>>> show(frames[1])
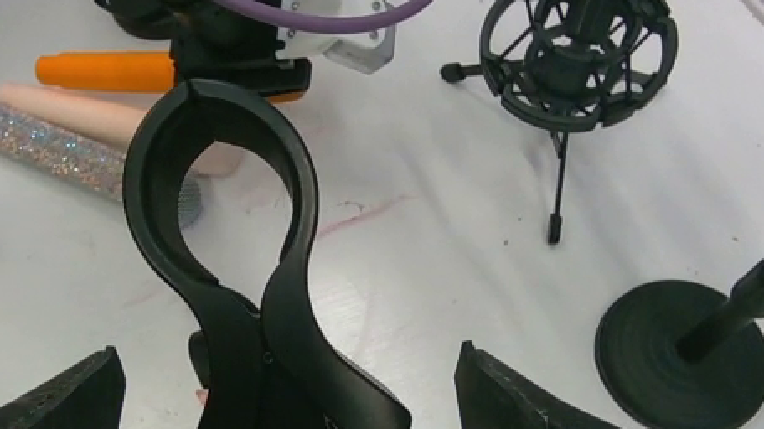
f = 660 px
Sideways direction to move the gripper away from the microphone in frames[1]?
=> Left
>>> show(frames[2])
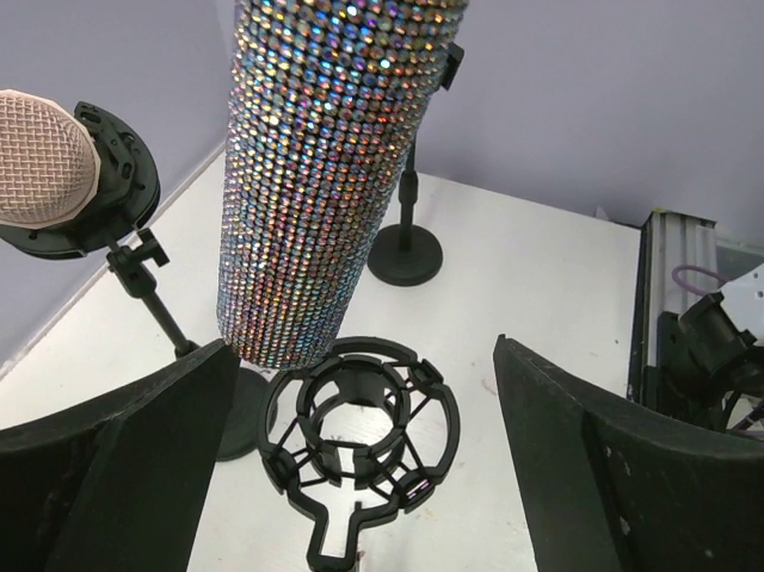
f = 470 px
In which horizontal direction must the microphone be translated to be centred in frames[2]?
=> Right
